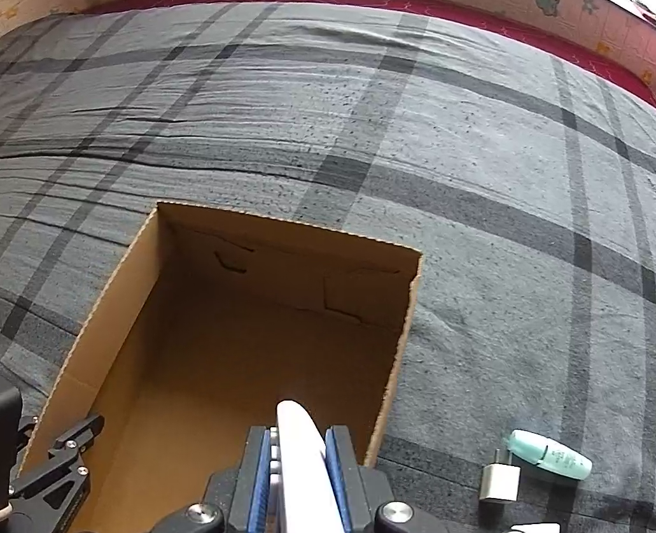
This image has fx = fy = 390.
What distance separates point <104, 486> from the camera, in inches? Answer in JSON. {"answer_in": 10.6}
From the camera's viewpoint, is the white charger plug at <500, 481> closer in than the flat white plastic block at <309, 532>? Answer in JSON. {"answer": false}
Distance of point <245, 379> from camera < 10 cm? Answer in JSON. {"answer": false}
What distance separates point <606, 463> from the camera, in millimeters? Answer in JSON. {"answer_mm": 274}
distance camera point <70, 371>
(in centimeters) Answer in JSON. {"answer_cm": 22.9}
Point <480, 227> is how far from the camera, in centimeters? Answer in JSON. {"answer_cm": 42.8}
